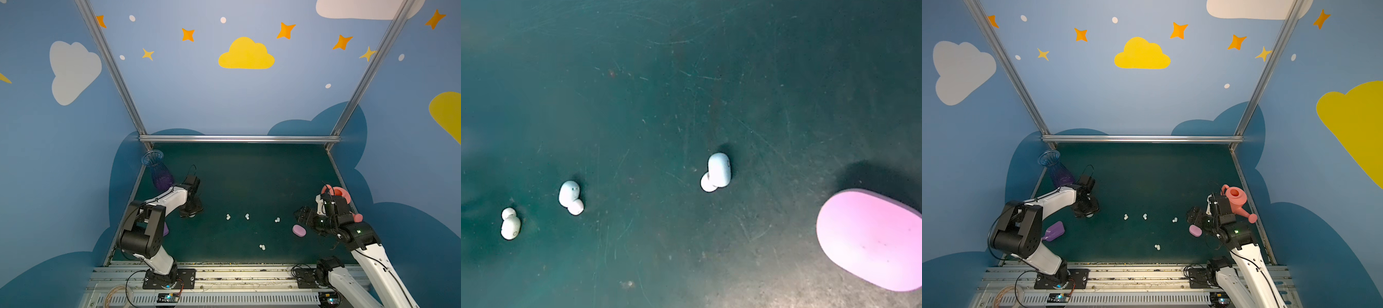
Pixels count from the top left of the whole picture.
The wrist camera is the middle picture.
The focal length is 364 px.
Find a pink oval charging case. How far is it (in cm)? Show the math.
Pixel: (876, 239)
Opposite edges: (861, 278), (895, 201)
Span in the image = √((895 - 861)² + (278 - 201)²) = 84 px
Actual span ≈ 4.0 cm
Depth = focal length · actual span / span in the image = 364 · 4.0 / 84 = 17.3 cm
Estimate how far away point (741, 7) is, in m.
0.24
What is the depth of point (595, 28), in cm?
31.0
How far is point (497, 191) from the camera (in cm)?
38.0
